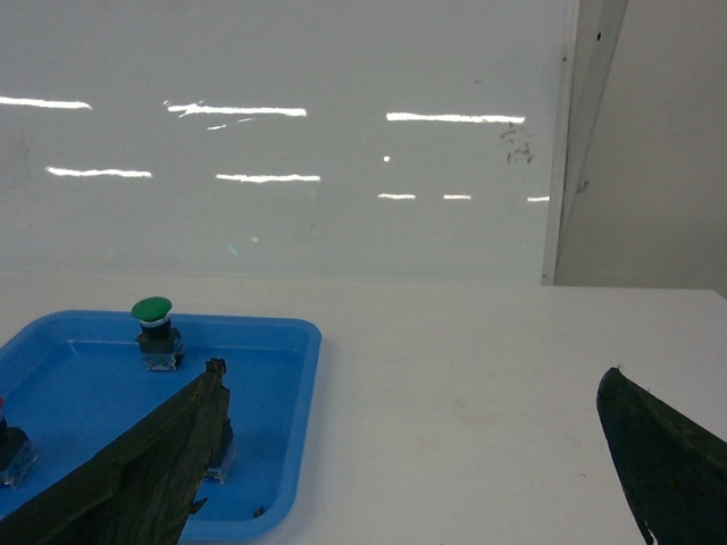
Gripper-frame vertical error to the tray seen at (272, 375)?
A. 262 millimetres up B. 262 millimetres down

B

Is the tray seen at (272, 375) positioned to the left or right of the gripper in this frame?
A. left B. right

A

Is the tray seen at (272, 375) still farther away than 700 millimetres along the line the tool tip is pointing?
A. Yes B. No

B

